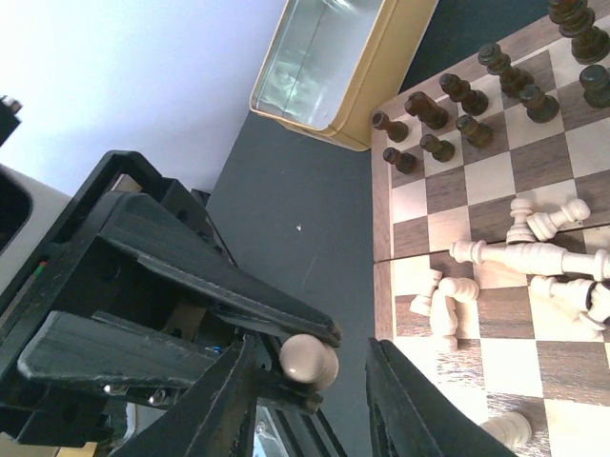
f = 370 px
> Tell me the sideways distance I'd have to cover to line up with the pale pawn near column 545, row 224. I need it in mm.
127 millimeters to the right.
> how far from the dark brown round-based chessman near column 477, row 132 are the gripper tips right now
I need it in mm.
The dark brown round-based chessman near column 477, row 132 is 207 millimeters away.
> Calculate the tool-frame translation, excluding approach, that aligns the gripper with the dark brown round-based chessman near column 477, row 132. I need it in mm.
In the end effector's frame, pointing the fingers straight at the dark brown round-based chessman near column 477, row 132 calls for a shift of 109 millimeters to the right and 23 millimeters up.
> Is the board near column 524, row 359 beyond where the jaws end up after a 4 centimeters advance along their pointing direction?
yes
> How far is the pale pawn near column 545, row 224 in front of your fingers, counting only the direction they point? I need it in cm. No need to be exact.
Around 11 centimeters to go.
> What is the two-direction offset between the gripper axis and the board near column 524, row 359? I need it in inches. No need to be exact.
Aligning the claw with the board near column 524, row 359 in gripper coordinates takes 5 inches to the right and 3 inches down.
